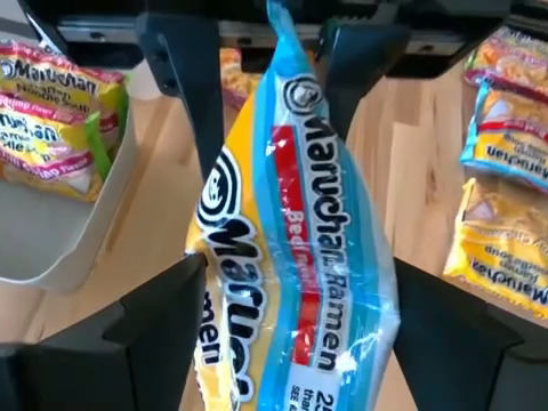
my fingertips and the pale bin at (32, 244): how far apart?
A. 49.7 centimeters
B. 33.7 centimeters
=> B. 33.7 centimeters
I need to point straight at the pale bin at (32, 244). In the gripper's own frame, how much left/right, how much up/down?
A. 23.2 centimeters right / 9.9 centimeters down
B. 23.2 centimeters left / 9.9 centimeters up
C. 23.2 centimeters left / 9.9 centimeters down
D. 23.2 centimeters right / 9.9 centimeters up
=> C. 23.2 centimeters left / 9.9 centimeters down
